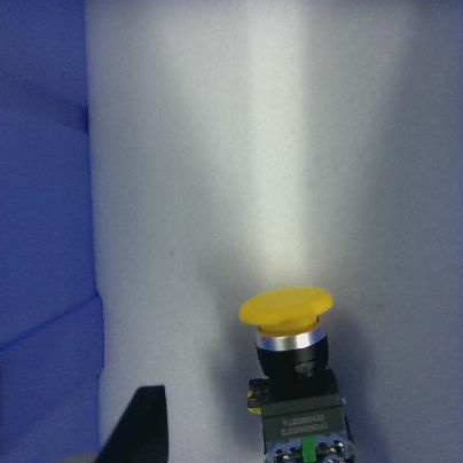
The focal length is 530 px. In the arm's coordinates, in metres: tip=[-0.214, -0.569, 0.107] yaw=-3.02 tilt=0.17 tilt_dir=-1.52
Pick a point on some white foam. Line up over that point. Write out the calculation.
White foam: at (284, 124)
Spot straight below the gripper: (315, 357)
Offset right in the image ≈ -0.010 m
Offset up in the image ≈ 0.098 m
Image right, in the arm's axes = (cos(yaw), sin(yaw)) = (cos(-3.02), sin(-3.02)) = (-0.993, -0.121)
Image up, in the arm's axes = (-sin(yaw), cos(yaw)) = (0.121, -0.993)
Move = offset right × image right + offset up × image up = -0.010 × (-0.993, -0.121) + 0.098 × (0.121, -0.993) = (0.022, -0.096) m
Goal = tip + move = (-0.214, -0.569) + (0.022, -0.096) = (-0.192, -0.665) m
Length of the move = √(0.022² + (-0.096)²) = 0.098 m
Lined up to begin with (within 0.02 m)? 0.098 ≥ 0.02, so no
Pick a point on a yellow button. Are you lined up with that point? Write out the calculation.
Yellow button: at (290, 369)
Spot straight below the gripper: (315, 357)
Offset right in the image ≈ -0.011 m
Offset up in the image ≈ -0.005 m
Image right, in the arm's axes = (cos(yaw), sin(yaw)) = (cos(-3.02), sin(-3.02)) = (-0.993, -0.121)
Image up, in the arm's axes = (-sin(yaw), cos(yaw)) = (0.121, -0.993)
Move = offset right × image right + offset up × image up = -0.011 × (-0.993, -0.121) + (-0.005) × (0.121, -0.993) = (0.010, 0.006) m
Goal = tip + move = (-0.214, -0.569) + (0.010, 0.006) = (-0.204, -0.563) m
Length of the move = √(0.010² + 0.006²) = 0.012 m
Lined up (within 0.02 m)? 0.012 < 0.02, so yes
